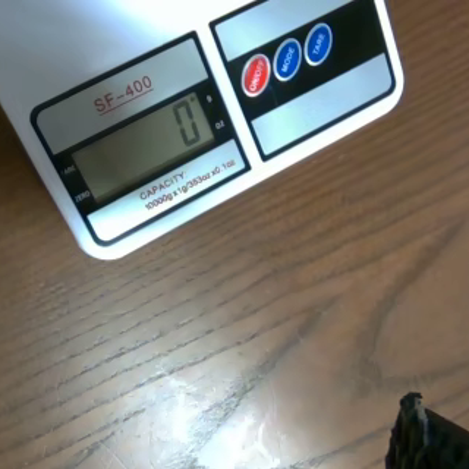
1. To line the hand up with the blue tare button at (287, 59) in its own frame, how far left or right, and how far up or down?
4.7 cm to the right, then 6.3 cm up
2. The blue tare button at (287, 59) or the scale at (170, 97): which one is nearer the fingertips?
the scale
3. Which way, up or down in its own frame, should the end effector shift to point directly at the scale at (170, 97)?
up
